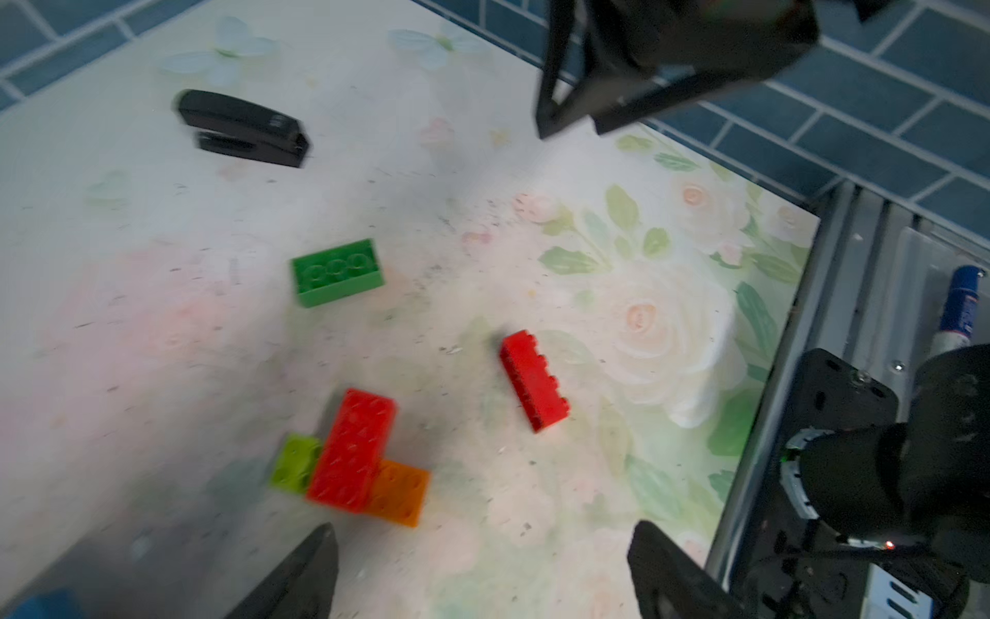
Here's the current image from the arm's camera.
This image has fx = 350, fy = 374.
Input: Is the green brick located at (x=335, y=274) more than 90 mm in width? Return a boolean.
Output: False
Input: Is the red lego brick located at (x=345, y=471) more than 80 mm in width? Return a boolean.
Output: False
Input: Guess the length of the green brick located at (x=335, y=274). (in mm) No need to be exact.
Output: 61
Input: depth of the red lego brick located at (x=345, y=471)
(in mm) No need to be exact.
Output: 200
